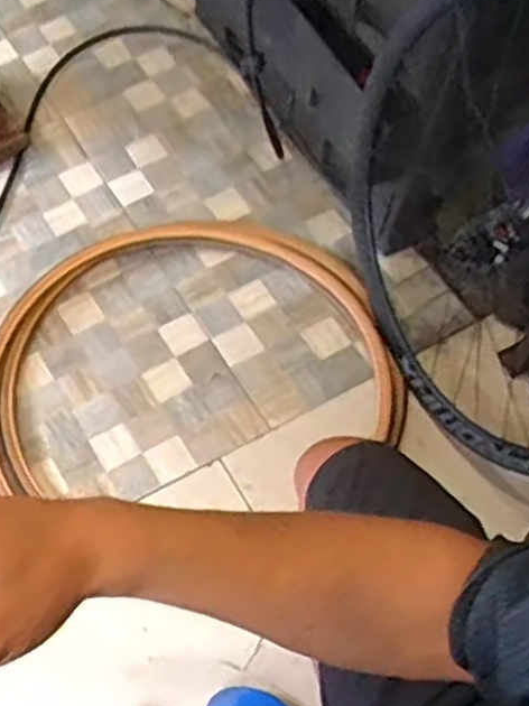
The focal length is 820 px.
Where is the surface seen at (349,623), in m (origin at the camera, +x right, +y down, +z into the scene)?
(0.043, 0.137, 0.404)

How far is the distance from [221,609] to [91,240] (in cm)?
121.4

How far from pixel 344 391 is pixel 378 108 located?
1.371ft

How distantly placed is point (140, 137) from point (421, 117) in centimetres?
59.3

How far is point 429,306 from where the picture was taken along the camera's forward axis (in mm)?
1413

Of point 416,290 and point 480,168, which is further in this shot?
point 416,290

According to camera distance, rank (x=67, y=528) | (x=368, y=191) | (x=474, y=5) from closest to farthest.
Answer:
(x=67, y=528), (x=474, y=5), (x=368, y=191)

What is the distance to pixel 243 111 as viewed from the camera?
5.501 feet

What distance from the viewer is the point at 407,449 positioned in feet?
4.332

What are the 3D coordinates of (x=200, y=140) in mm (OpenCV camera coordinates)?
(-130, -397, 1649)

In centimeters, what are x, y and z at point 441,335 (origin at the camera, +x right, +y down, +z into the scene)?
(28.7, -2.1, 141.3)

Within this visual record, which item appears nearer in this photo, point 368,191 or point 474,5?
point 474,5

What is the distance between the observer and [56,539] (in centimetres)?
31.4

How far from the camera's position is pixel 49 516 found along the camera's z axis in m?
0.322

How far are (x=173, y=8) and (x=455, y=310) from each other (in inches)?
36.56

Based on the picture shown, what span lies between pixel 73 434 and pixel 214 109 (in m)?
0.750

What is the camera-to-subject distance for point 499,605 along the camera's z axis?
0.382m

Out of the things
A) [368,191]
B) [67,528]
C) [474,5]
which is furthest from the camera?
[368,191]

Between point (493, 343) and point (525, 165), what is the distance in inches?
10.51

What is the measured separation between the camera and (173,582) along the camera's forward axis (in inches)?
13.81

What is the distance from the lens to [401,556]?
419 millimetres

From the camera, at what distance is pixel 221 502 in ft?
4.071

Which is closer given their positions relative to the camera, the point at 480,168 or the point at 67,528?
the point at 67,528
